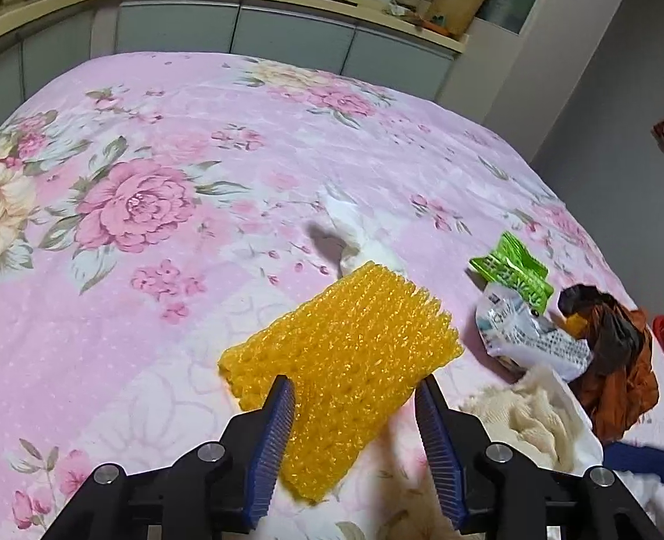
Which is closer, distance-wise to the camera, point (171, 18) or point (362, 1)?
point (171, 18)

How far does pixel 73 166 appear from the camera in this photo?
7.48 inches

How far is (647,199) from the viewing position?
144.9 cm

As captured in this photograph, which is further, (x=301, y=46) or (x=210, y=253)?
(x=301, y=46)

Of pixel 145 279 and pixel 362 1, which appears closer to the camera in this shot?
pixel 145 279

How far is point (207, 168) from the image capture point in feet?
0.737

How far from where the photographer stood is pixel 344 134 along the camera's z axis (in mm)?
316

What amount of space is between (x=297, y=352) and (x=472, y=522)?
0.264 feet

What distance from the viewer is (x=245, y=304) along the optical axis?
0.531ft

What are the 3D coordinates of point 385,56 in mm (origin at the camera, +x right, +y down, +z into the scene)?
(165, -707, 1023)

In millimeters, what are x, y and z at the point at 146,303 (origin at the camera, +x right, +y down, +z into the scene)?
(-84, 14, 147)

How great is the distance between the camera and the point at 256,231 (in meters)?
0.198

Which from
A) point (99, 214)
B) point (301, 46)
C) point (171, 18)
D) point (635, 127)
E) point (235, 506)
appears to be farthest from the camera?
point (635, 127)

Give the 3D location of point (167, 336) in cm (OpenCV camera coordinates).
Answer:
(-7.0, 2.7, 13.9)

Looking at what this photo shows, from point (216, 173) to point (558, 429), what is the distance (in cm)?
23.3

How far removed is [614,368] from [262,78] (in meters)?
0.412

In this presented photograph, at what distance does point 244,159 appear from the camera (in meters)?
0.243

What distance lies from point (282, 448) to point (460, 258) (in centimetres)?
18.1

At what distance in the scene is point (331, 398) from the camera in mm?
112

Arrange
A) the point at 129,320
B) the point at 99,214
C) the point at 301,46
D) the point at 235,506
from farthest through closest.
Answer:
1. the point at 301,46
2. the point at 99,214
3. the point at 129,320
4. the point at 235,506

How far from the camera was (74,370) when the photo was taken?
0.114 metres

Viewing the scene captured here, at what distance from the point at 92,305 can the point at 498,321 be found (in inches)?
7.76

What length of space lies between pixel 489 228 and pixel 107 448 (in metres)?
0.295
